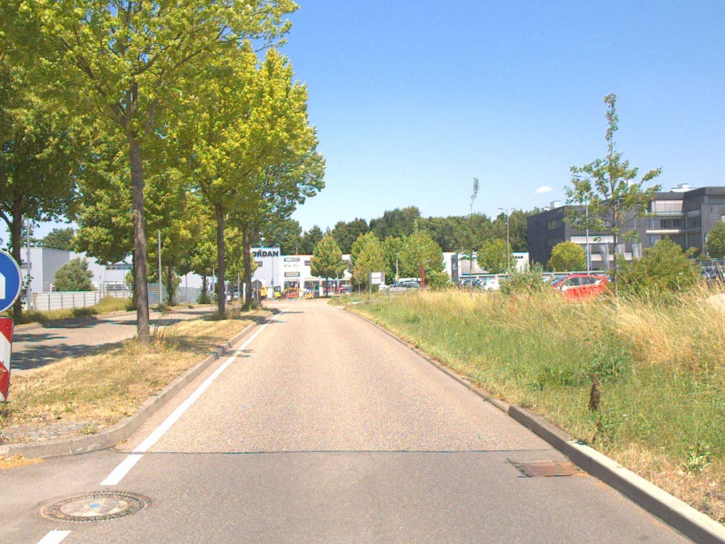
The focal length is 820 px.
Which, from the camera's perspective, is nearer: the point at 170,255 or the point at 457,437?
the point at 457,437

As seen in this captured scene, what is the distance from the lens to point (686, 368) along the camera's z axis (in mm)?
9325

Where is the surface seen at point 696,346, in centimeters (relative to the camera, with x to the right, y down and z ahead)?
(363, 77, 895)

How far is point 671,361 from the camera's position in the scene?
34.1ft

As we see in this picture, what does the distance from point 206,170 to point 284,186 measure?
14569 mm

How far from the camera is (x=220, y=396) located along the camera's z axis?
34.4 ft

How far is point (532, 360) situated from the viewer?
39.1 ft

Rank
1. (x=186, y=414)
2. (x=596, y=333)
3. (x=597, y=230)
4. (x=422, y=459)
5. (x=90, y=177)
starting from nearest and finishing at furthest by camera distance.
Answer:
1. (x=422, y=459)
2. (x=186, y=414)
3. (x=596, y=333)
4. (x=597, y=230)
5. (x=90, y=177)

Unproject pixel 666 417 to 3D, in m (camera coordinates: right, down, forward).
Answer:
(2.70, 1.23, 7.32)

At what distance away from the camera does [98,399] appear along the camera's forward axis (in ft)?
30.0

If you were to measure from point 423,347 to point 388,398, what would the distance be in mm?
6666

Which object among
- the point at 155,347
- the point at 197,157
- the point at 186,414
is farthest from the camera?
the point at 197,157

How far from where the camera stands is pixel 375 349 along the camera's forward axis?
687 inches

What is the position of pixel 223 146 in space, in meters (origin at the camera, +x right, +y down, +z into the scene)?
(-4.32, -3.72, 25.19)

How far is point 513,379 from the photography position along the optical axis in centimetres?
1058

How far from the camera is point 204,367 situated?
13.6 m

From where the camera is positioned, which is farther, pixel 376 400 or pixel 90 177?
pixel 90 177

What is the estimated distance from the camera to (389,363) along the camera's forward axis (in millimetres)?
14655

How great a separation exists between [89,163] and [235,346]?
31.3 ft

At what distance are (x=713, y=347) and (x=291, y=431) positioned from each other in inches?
188

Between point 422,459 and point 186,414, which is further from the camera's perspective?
point 186,414

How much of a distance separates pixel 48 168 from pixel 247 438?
64.1 feet

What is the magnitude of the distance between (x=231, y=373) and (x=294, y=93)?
49.0 ft
